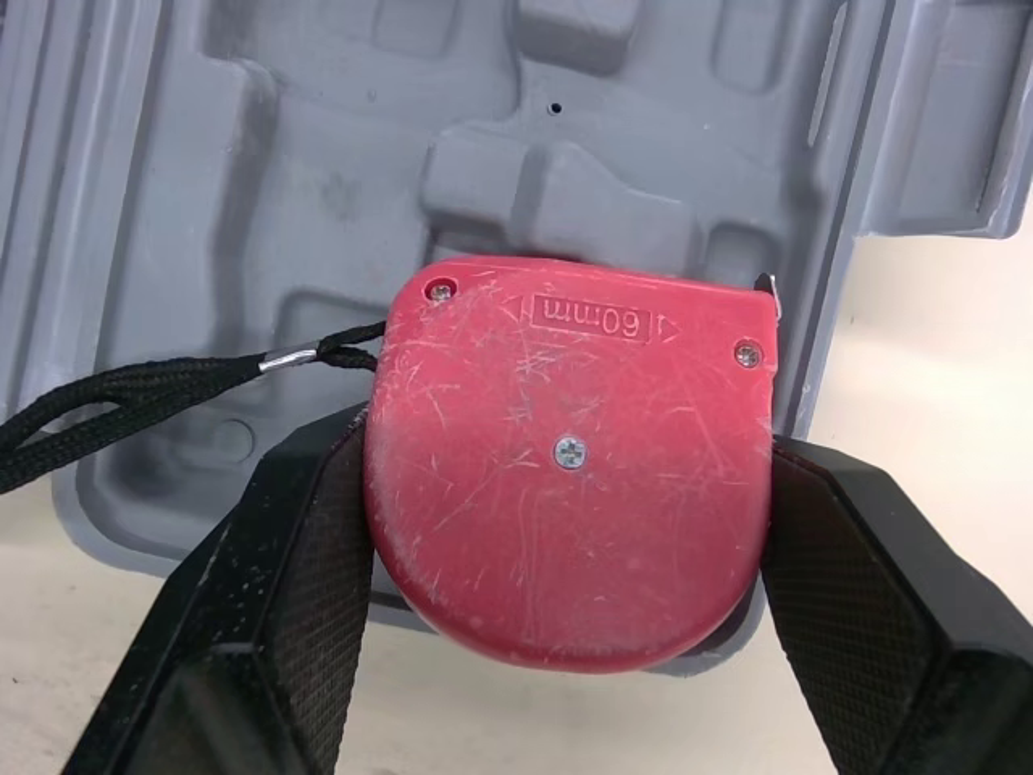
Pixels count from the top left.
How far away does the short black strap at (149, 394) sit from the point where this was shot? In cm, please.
approximately 9.6 centimeters
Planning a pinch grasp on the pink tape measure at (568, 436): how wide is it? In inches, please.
approximately 2.2 inches
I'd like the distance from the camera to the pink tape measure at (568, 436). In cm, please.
approximately 8.6 centimeters
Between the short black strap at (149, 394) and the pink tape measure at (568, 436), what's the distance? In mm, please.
approximately 64 millimeters
